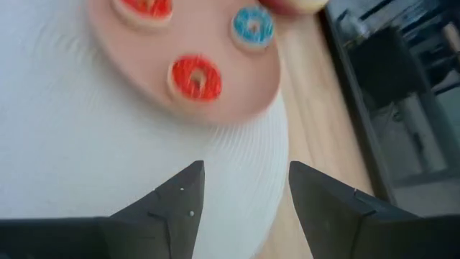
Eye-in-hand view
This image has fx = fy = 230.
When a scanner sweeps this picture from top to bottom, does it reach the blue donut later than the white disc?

no

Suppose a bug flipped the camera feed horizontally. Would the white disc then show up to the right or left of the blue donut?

right

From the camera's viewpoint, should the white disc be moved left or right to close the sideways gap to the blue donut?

right

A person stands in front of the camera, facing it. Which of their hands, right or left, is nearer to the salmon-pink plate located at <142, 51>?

right

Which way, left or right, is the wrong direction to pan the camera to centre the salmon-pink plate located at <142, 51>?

right

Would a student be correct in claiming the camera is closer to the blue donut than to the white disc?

no

